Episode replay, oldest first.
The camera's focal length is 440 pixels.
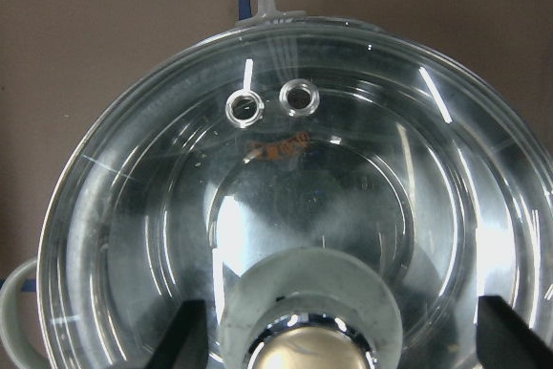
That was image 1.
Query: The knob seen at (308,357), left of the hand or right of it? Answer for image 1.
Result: Left!
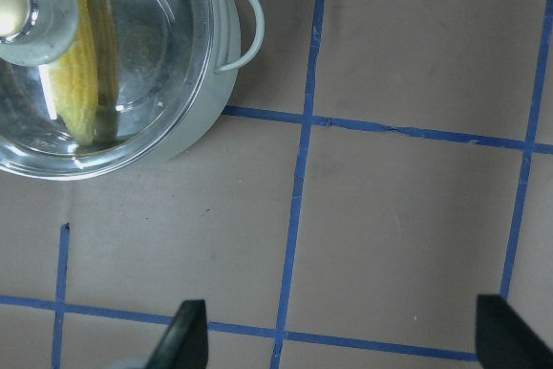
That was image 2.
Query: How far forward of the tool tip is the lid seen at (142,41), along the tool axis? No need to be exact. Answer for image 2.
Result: Something like 28 centimeters.
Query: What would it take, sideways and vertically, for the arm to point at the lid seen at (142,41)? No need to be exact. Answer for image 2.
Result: Move 17 centimeters left and 13 centimeters up to align with the lid seen at (142,41).
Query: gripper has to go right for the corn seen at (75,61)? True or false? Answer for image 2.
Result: False
